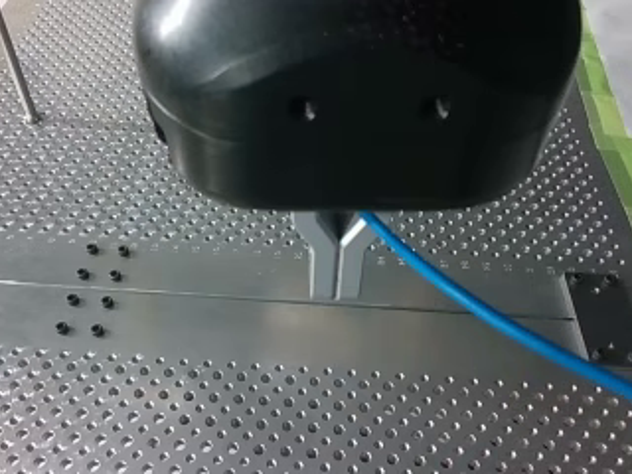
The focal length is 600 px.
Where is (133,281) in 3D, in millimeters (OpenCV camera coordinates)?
(-169, 41, 546)

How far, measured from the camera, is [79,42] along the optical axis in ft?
2.652

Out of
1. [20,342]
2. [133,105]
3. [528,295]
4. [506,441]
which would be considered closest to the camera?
[506,441]

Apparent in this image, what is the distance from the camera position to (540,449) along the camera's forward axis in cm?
46.0

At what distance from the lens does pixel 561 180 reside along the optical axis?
0.668m

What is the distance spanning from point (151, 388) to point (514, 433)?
0.288 m

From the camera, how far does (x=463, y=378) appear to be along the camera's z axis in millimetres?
498

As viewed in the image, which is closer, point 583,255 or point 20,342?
point 20,342

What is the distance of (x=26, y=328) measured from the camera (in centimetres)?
50.5

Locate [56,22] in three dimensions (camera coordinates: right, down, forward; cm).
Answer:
(-36.4, -30.0, 83.9)

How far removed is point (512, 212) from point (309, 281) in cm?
23.1

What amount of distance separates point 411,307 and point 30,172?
424 millimetres

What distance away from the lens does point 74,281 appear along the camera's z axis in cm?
54.2

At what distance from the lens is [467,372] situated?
0.502 metres

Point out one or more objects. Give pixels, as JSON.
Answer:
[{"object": "cable", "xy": [496, 320]}]

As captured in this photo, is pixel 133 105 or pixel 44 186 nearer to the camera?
pixel 44 186

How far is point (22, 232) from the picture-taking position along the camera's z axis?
57.9 centimetres
